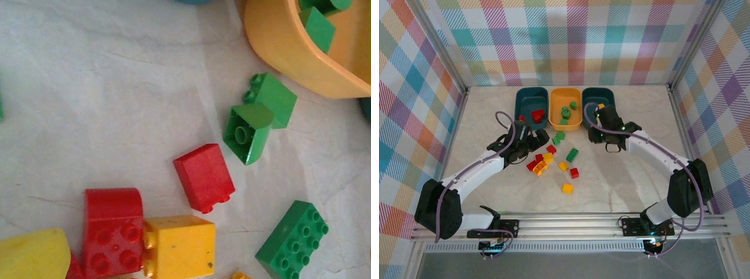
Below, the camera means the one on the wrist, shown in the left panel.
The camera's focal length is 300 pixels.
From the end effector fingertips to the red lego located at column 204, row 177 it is 11.7 cm.
